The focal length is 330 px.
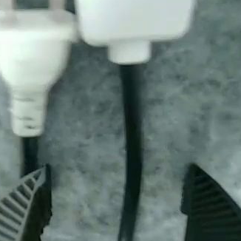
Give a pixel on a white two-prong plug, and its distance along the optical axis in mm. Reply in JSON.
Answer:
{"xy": [28, 49], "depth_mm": 86}

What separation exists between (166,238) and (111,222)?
23 mm

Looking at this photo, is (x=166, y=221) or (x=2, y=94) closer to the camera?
(x=2, y=94)

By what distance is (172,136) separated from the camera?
0.116 m

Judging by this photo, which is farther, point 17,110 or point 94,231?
point 94,231

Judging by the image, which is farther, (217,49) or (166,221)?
(166,221)

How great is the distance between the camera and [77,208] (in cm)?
12.2

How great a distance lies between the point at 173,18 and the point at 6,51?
0.043 m

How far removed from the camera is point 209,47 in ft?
0.347

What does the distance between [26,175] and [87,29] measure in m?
0.055

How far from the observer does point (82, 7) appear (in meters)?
0.080

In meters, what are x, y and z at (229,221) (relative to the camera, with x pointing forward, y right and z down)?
(0.095, 0.029, 0.027)

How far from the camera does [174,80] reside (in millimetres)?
108

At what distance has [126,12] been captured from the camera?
8.1 cm

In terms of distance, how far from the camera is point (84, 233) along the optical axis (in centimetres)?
12.7

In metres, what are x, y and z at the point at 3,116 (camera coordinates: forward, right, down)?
(0.105, -0.038, -0.001)

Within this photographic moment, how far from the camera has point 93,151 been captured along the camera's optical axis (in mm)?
114
